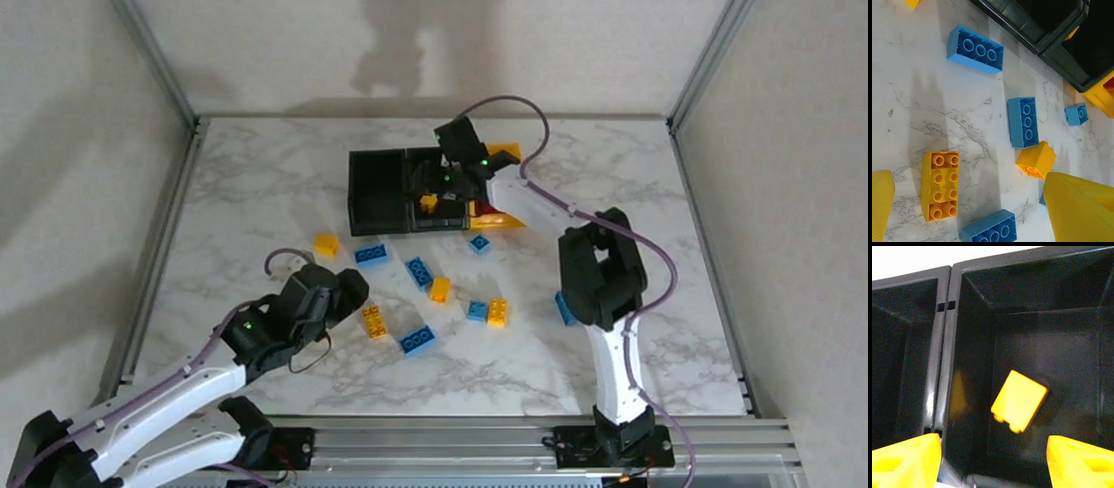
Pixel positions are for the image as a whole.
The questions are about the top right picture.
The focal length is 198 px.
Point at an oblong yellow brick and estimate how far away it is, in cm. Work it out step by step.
Position in the image: (940, 185)
Opposite edges: (938, 219), (940, 151)
Size in pixels = √((940 - 938)² + (219 - 151)²) = 68 px
Actual size ≈ 6.1 cm
Depth = focal length × actual size / size in pixels = 198 × 6.1 / 68 = 17.8 cm
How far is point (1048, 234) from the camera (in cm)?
30.3
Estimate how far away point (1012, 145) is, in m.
0.257
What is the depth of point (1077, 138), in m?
0.358
